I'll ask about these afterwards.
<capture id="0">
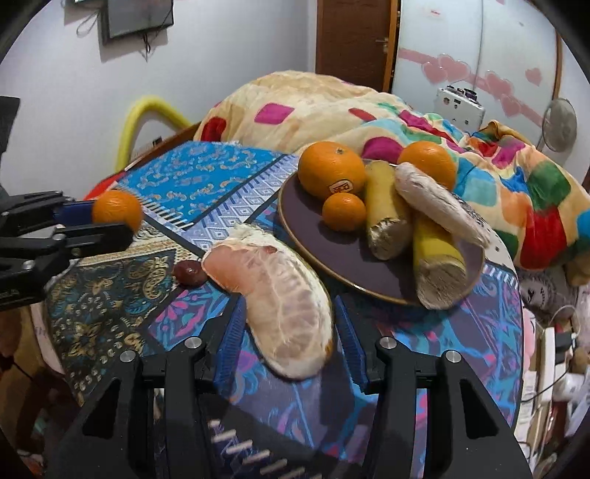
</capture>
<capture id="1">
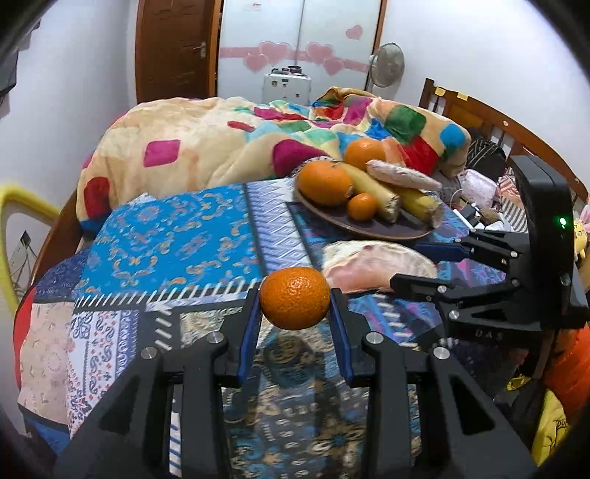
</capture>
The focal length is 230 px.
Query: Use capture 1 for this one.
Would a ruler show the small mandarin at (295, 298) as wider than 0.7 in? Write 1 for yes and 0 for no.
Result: 1
